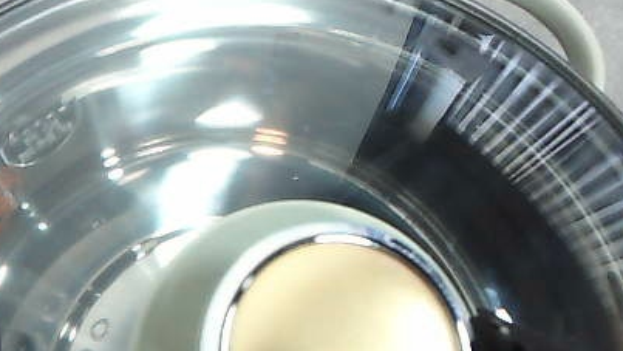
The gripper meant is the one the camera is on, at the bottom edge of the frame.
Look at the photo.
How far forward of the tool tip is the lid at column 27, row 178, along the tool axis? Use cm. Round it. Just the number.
8

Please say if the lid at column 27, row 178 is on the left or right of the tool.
left

